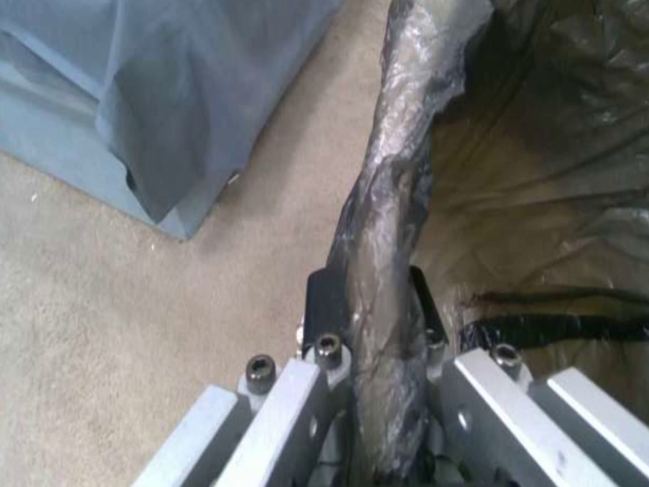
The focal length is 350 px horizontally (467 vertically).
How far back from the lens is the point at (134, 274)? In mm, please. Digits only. 479
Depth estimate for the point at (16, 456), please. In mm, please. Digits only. 361
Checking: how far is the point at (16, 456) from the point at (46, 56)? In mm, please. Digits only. 309
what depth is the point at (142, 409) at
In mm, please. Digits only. 399
